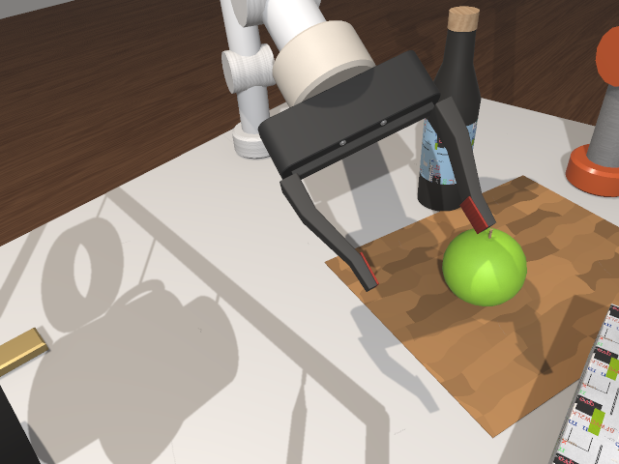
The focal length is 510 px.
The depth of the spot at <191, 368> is 0.473 m.
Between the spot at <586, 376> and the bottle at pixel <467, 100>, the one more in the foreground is the spot at <586, 376>.
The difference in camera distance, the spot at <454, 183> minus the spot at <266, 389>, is 0.165 m.
